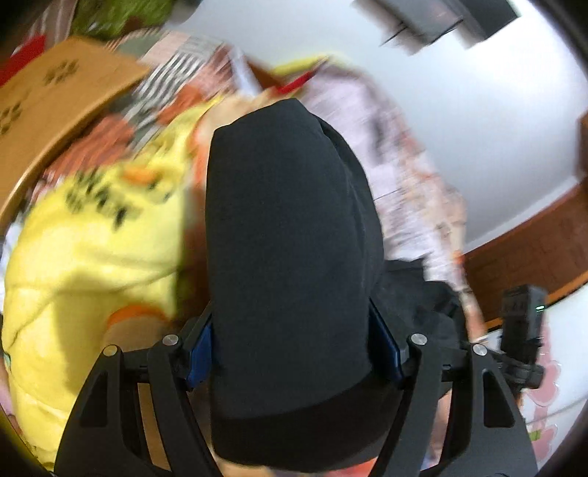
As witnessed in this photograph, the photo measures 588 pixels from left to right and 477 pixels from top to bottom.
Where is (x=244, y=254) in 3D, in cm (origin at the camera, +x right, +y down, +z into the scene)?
(-2.1, 0.7, 9.2)

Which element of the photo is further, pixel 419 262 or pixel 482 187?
pixel 482 187

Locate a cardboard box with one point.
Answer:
(55, 99)

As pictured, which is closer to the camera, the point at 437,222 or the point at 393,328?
the point at 393,328

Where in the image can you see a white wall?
[478,110]

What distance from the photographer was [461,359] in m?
0.06

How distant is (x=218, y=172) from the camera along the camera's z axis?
10.9cm

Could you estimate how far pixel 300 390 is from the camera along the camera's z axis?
0.233 ft

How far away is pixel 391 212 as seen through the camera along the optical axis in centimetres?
35.4

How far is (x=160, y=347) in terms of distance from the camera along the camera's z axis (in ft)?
0.21

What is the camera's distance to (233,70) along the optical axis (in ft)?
1.57

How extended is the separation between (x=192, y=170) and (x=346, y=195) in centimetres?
15.2

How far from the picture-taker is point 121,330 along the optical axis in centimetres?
8.3

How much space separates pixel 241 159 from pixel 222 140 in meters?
0.03

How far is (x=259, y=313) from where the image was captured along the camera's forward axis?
0.08 meters

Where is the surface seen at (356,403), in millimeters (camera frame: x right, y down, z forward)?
(25, 66, 69)

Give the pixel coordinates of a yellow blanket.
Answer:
[92, 228]

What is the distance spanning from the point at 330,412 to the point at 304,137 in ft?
0.43

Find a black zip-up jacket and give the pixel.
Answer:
(290, 257)

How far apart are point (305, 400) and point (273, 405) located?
1.3 centimetres
